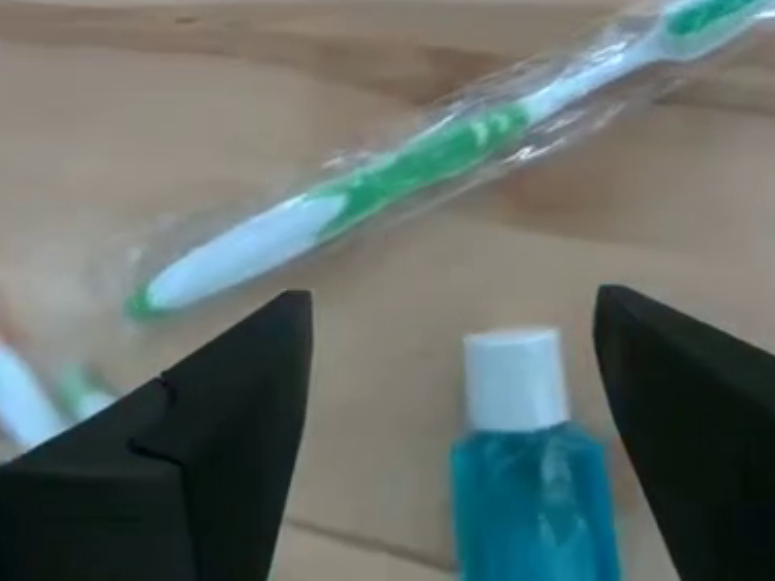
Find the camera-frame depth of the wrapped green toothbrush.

168 mm.

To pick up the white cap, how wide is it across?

22 mm.

